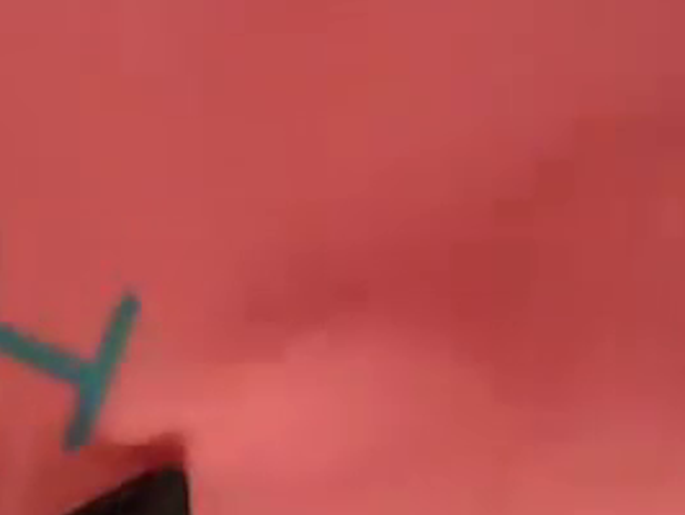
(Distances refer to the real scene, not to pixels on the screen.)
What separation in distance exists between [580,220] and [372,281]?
0.023m

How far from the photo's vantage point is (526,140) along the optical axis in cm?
12.0

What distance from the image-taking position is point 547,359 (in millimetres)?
131

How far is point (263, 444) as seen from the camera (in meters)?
0.128

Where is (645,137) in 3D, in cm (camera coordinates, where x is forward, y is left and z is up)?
(12.2, -3.1, 1.2)

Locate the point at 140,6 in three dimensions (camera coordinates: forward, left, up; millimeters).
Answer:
(114, 20, 25)

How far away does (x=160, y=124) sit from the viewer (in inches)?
4.56

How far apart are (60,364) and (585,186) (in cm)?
5.8

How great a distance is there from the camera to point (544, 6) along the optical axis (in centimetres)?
11.6

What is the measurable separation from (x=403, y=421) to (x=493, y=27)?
45 mm

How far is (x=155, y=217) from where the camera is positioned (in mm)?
118

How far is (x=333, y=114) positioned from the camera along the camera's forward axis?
119 mm

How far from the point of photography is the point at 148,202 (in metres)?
0.117

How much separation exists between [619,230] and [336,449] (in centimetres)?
3.9

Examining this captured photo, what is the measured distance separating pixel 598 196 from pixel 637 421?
27 mm

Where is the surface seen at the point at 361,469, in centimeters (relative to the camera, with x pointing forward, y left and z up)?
(13.3, -0.2, -2.5)

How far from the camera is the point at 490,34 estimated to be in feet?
0.384

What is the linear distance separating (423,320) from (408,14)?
0.110ft
